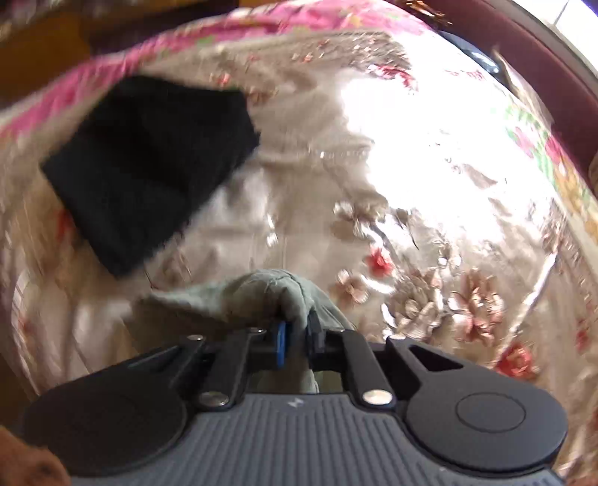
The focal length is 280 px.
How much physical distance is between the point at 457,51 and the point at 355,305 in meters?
1.007

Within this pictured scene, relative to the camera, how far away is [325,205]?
0.966 feet

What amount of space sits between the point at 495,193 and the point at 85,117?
625 millimetres

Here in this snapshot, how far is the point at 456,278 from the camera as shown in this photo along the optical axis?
302 millimetres

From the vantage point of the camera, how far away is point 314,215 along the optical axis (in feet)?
0.948

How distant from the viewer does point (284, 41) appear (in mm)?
461

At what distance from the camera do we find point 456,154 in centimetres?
38.9

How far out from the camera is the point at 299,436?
43 mm

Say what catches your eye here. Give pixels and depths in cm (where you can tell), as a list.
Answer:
- pants [258,295]
- bedspread [411,187]: 33.1 cm

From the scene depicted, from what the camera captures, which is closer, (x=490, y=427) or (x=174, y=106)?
(x=490, y=427)

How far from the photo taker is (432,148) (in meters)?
0.376

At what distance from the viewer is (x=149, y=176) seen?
0.805 ft

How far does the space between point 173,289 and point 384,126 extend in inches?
13.60

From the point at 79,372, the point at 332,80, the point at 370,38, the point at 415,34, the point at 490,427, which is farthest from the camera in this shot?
the point at 415,34

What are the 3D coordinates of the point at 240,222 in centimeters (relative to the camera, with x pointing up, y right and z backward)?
(2.8, -5.5, -27.8)

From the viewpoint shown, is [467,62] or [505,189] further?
[467,62]

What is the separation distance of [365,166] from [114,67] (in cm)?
48.5

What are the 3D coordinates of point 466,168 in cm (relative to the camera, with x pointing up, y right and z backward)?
(13.5, 28.3, -38.3)
